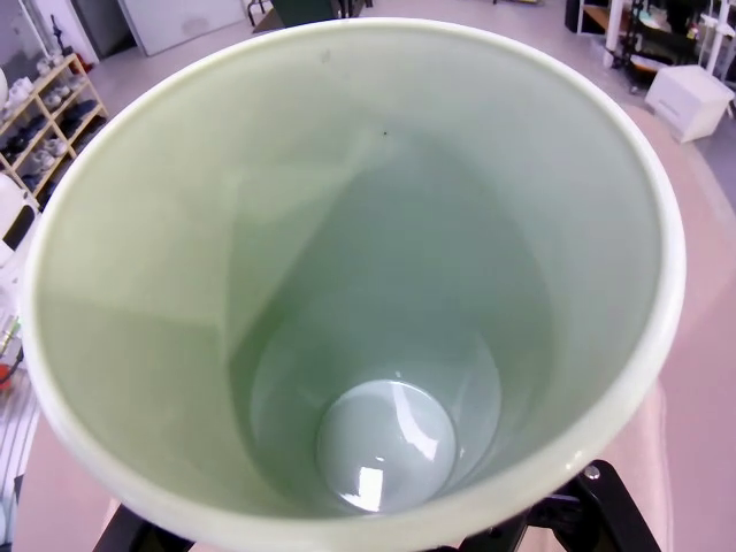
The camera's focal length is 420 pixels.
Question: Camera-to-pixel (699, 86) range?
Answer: 1.35 m

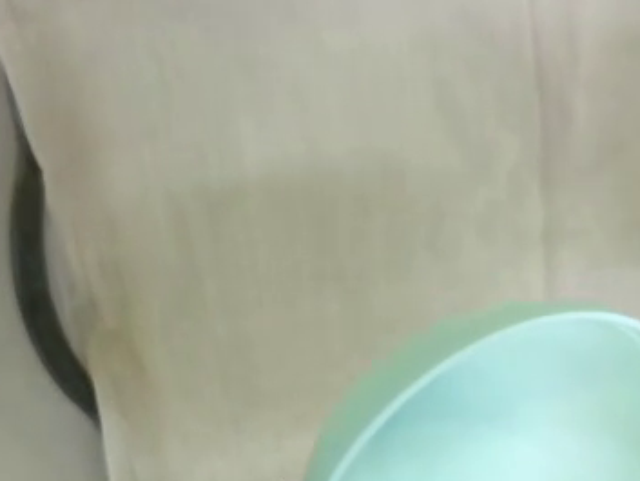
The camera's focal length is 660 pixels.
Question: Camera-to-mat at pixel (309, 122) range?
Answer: 0.25 m

